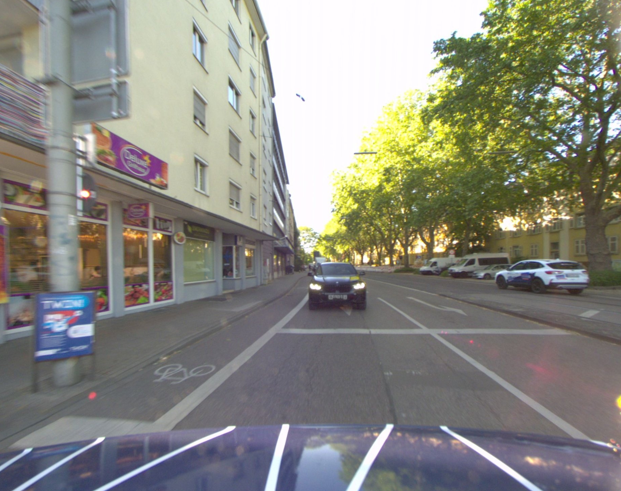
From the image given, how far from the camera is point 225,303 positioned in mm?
12290

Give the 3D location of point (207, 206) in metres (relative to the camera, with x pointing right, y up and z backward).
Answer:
(-4.58, 1.68, -13.21)

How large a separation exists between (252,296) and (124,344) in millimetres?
9185

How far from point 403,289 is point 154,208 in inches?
660

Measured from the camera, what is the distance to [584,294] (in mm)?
13904

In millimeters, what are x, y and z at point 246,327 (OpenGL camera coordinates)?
(-1832, -2291, -8278)

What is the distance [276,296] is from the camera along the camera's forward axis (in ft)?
50.3

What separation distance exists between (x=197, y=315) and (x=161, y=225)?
3.35 metres

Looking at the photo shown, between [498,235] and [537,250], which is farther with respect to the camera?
[498,235]

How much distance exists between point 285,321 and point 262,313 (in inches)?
73.9

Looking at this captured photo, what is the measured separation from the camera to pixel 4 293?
5.08 meters

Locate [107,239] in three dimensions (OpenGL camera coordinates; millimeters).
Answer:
(-5380, 168, -7705)

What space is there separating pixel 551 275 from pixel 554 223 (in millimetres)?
31539

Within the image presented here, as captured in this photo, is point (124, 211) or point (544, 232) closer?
point (124, 211)

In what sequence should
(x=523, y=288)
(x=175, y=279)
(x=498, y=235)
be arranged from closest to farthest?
(x=175, y=279)
(x=523, y=288)
(x=498, y=235)

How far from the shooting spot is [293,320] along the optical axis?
9276mm

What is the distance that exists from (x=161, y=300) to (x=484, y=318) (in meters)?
10.5

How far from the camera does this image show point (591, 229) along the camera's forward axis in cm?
2110

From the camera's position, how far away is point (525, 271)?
1671 cm

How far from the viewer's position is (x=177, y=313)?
9.61m

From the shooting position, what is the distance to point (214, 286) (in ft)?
45.8

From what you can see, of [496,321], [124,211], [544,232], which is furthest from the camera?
[544,232]

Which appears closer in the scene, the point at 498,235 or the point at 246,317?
the point at 246,317
